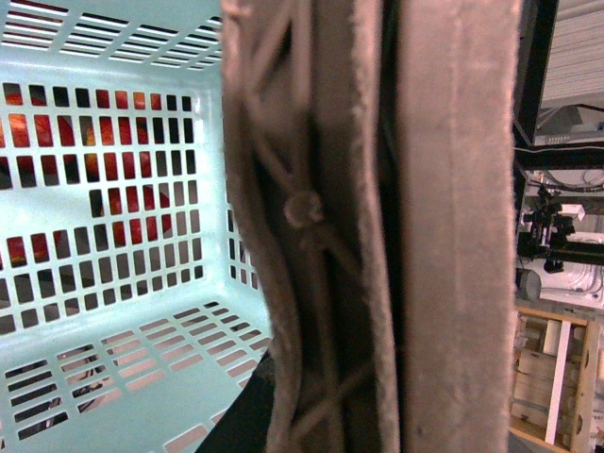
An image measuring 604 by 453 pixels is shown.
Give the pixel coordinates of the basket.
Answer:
[113, 77]

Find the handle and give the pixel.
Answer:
(434, 236)

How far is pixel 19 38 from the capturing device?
0.189m
